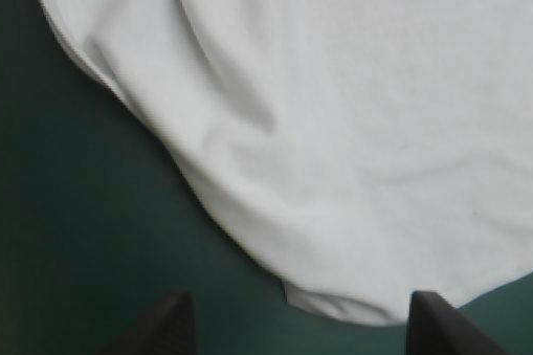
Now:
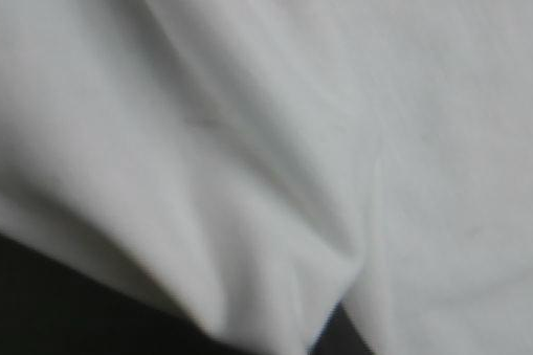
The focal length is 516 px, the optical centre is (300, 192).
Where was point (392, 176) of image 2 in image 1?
[355, 129]
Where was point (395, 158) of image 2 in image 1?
[357, 121]
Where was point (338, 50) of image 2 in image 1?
[326, 74]
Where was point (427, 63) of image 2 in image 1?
[370, 78]
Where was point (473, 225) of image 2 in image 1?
[400, 154]
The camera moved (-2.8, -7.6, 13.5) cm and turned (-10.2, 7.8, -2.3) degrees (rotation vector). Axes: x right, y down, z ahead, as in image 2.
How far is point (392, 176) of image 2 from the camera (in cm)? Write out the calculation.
In image 1: (355, 129)
Lens distortion: small
With the camera's turn undone = (355, 129) rotated by (10.2, -7.8, 2.3) degrees = (290, 34)
Disparity in y = 34 − 176 = -142 px
Pixels from centre = 34 − 192 = -158 px
Depth = (focal length × move down − pixels from centre × move ahead) / disparity = (516 × (-7.6) − (-158) × 13.5) / (-142) = (-3921.6 − (-2133)) / (-142) = -1788.6 / (-142) = 12.6 cm
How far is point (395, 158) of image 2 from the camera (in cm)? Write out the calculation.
In image 1: (357, 121)
Lens distortion: small
With the camera's turn undone = (357, 121) rotated by (10.2, -7.8, 2.3) degrees = (292, 26)
Disparity in y = 26 − 158 = -132 px
Pixels from centre = 26 − 192 = -166 px
Depth = (focal length × move down − pixels from centre × move ahead) / disparity = (516 × (-7.6) − (-166) × 13.5) / (-132) = (-3921.6 − (-2241)) / (-132) = -1680.6 / (-132) = 12.7 cm
